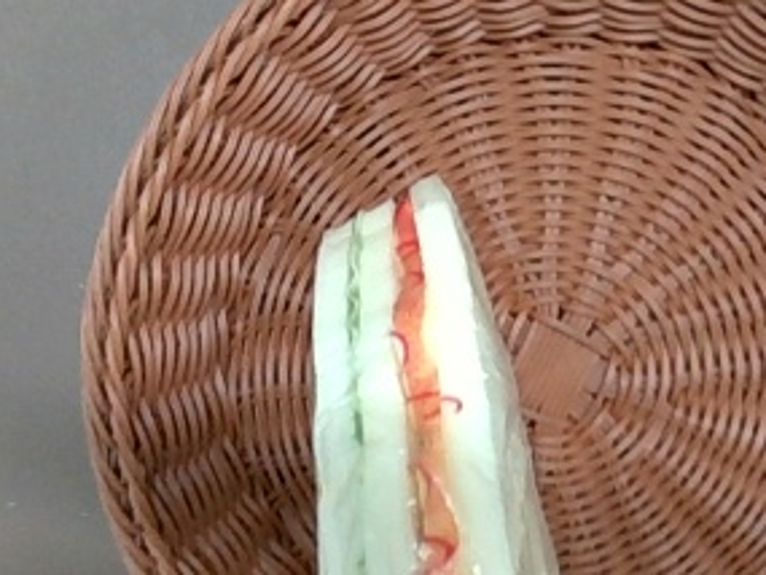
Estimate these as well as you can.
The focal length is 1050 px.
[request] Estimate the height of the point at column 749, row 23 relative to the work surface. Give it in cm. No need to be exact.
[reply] It's 4 centimetres up.
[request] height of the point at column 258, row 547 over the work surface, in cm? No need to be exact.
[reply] Its height is 2 centimetres.
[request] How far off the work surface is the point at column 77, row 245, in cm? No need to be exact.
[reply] It's 0 centimetres up.
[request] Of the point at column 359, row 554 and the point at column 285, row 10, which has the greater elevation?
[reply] It's the point at column 359, row 554.
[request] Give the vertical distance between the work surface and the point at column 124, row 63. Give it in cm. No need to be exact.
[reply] Its height is 0 centimetres.
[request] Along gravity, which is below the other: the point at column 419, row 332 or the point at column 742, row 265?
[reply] It's the point at column 742, row 265.
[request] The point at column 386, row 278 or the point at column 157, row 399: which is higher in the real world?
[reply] The point at column 386, row 278 is higher.
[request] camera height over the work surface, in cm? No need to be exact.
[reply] The camera is at 37 centimetres.
